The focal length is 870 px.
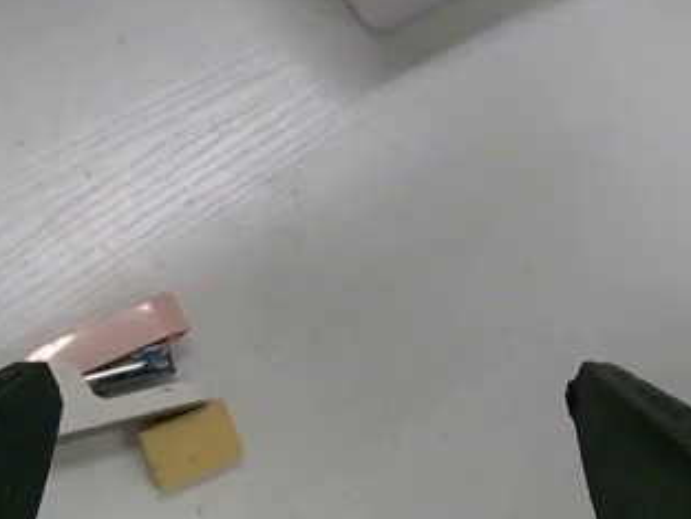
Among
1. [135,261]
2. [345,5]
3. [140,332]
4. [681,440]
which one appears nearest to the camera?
[681,440]

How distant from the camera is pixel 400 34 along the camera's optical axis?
1.267 ft

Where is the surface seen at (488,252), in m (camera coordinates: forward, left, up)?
(0.367, -0.061, 0.003)

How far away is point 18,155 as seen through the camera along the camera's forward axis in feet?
1.08

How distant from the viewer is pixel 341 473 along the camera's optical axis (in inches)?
12.80

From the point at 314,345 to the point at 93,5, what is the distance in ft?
0.54

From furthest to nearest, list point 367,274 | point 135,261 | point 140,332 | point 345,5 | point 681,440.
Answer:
point 345,5, point 367,274, point 135,261, point 140,332, point 681,440

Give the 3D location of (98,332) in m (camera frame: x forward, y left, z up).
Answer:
(0.296, 0.085, -0.025)

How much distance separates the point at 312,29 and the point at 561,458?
0.684ft

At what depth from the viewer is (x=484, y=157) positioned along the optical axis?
37.9 centimetres

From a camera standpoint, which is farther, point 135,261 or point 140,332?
point 135,261

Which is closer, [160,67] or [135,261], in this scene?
[135,261]

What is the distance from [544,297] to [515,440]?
0.06 meters

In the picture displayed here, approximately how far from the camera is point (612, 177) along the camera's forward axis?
393 mm

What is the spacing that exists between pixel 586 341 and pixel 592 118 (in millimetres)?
106

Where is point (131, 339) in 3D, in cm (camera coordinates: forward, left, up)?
(29.8, 7.4, -2.8)

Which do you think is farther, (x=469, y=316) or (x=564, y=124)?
(x=564, y=124)

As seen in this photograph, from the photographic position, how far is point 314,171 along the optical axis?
357 mm

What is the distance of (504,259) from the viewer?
0.37 meters

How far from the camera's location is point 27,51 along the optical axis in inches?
13.43

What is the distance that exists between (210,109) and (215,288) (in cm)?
7.5

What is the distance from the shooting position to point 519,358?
1.169 ft

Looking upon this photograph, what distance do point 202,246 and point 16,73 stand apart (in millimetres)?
99
